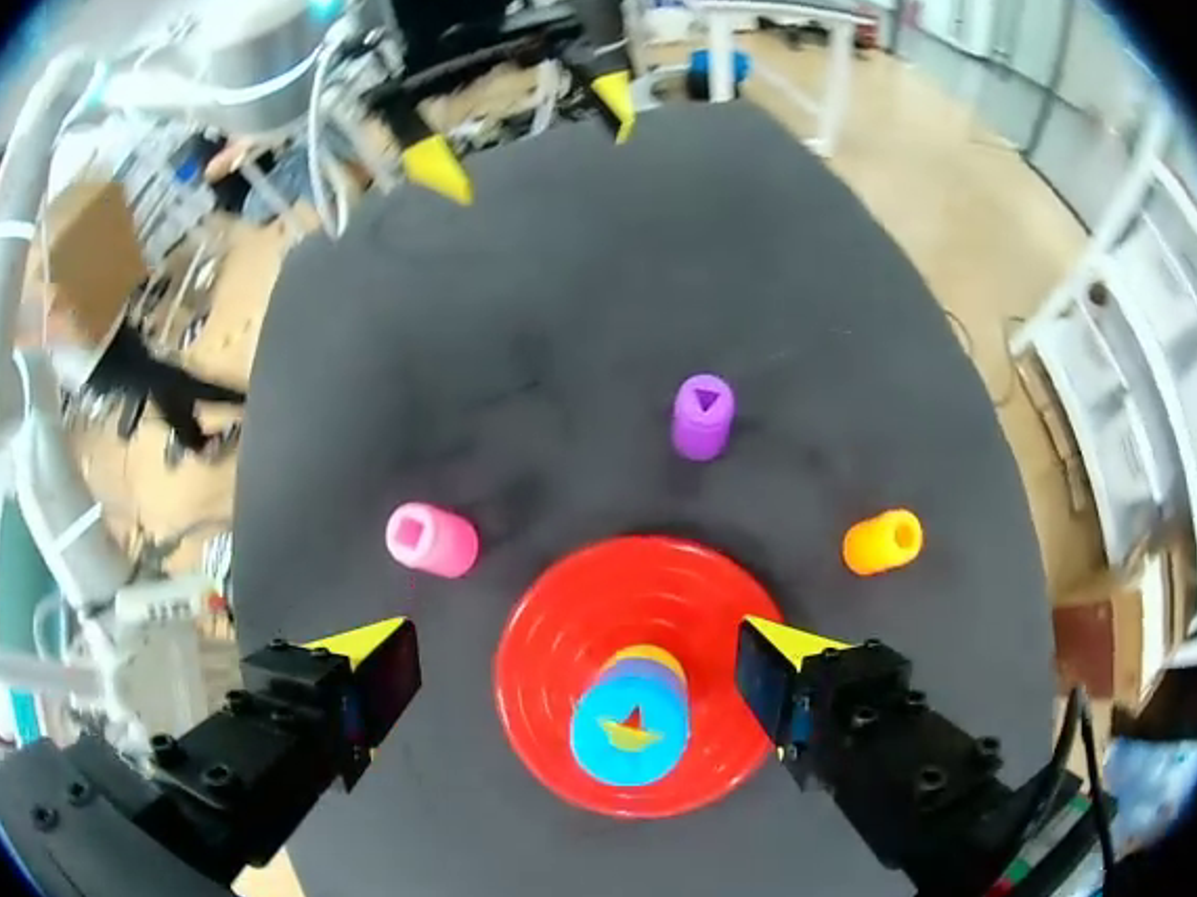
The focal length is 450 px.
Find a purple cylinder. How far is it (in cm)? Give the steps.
Location: (703, 409)
Edge pixels: (674, 411), (729, 423)
Size in the image = √((729 - 674)² + (423 - 411)²) = 56 px
Actual size ≈ 3.1 cm
Distance = focal length × actual size / size in the image = 450 × 3.1 / 56 = 24.9 cm
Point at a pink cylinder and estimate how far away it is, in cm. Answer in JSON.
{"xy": [428, 537], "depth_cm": 23.1}
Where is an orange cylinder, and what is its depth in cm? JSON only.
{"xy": [883, 541], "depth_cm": 19.5}
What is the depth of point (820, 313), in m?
0.286
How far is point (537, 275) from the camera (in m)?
0.340
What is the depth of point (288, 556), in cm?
30.7
